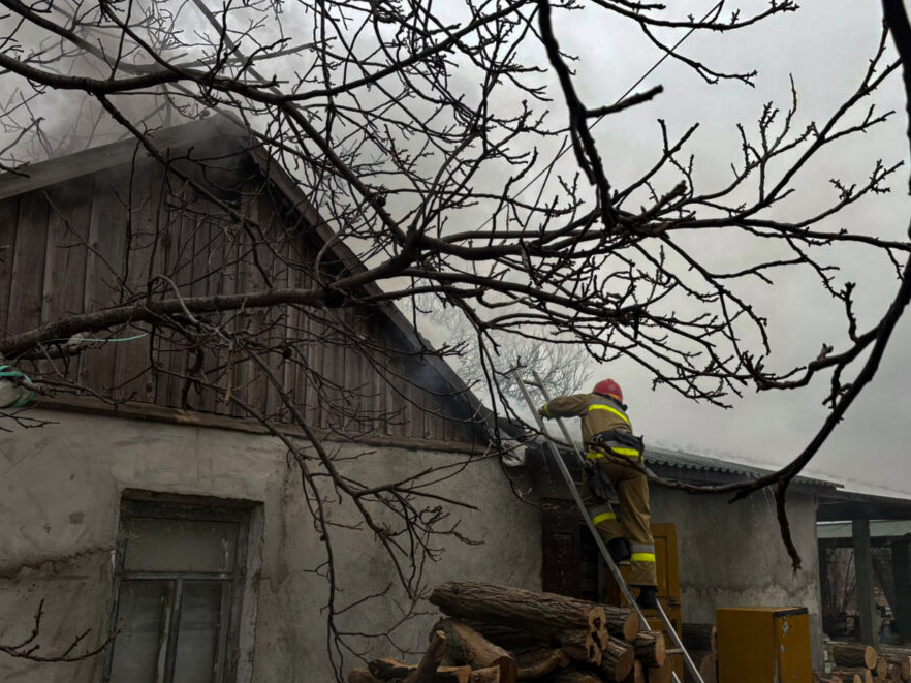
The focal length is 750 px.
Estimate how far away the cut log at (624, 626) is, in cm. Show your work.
Edge pixels: (605, 623), (641, 623)
Real span: about 24.2 cm
Apparent span = 641 - 605 = 36 px
Distance from the camera = focal length * real span / apparent span = 750 * 24.2 / 36 = 504.2 cm
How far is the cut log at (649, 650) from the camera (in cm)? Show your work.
Edge pixels: (649, 630), (649, 666)
Real span: about 24.5 cm
Apparent span = 666 - 630 = 36 px
Distance from the camera = focal length * real span / apparent span = 750 * 24.5 / 36 = 510.4 cm
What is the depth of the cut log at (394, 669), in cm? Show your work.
Edge pixels: (367, 663), (410, 675)
Real span: about 29.3 cm
Apparent span = sqrt((410 - 367)^2 + (675 - 663)^2) = 45 px
Distance from the camera = focal length * real span / apparent span = 750 * 29.3 / 45 = 488.3 cm
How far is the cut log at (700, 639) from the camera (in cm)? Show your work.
Edge pixels: (680, 637), (716, 637)
Real span: about 34.9 cm
Apparent span = 716 - 680 = 36 px
Distance from the camera = focal length * real span / apparent span = 750 * 34.9 / 36 = 727.1 cm
